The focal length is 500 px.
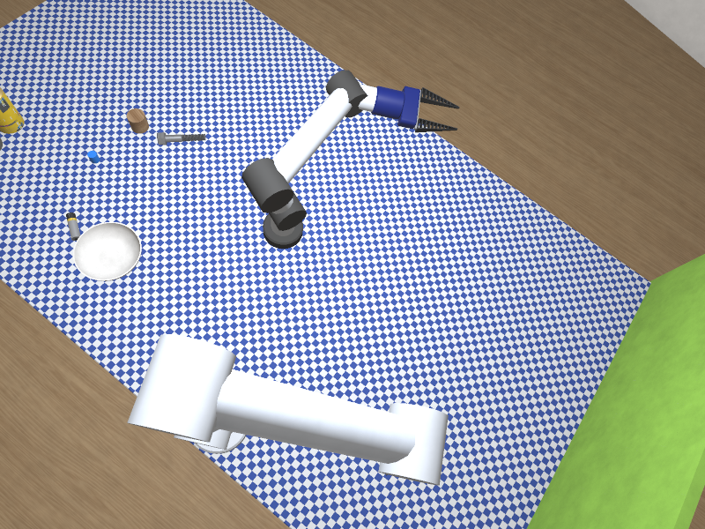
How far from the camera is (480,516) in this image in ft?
3.658

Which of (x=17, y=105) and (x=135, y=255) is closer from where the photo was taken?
(x=135, y=255)

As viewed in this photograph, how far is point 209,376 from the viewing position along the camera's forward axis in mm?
586

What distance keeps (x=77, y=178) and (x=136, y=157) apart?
15.6 centimetres

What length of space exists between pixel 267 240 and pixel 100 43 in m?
0.810

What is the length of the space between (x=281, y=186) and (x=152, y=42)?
2.708 feet

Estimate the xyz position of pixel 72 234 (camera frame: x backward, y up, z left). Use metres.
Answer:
(-1.211, 0.072, 0.684)

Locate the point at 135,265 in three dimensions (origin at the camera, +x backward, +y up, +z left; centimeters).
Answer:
(-118.4, -0.3, 51.9)

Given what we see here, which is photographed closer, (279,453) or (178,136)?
(279,453)

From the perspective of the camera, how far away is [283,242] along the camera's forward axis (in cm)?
126.4

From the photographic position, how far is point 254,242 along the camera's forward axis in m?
1.290

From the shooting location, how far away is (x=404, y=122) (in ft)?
4.182

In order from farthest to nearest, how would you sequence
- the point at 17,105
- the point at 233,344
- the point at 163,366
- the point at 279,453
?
the point at 17,105 > the point at 233,344 > the point at 279,453 > the point at 163,366

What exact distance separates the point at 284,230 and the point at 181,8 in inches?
34.95

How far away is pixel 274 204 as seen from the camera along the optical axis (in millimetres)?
1056

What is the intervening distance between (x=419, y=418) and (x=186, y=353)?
1.255ft

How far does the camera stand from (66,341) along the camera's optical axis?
1742 millimetres

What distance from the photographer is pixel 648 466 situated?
2.924 ft

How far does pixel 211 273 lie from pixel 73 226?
0.353m

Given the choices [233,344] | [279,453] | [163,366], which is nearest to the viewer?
[163,366]

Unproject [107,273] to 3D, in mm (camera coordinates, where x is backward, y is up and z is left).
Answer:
(-1200, -22, 592)

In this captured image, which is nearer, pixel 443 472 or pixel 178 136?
pixel 443 472

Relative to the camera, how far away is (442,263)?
1.343 m
